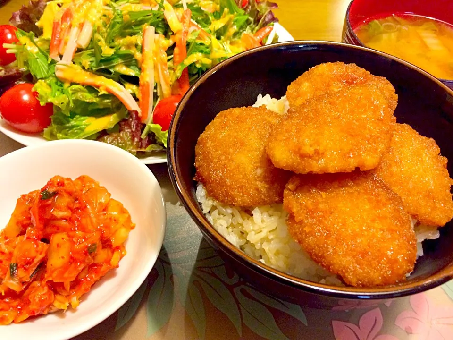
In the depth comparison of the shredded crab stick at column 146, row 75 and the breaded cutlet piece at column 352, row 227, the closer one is the breaded cutlet piece.
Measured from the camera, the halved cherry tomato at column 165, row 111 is 31 centimeters away.
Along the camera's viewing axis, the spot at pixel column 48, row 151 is 26 centimeters out.
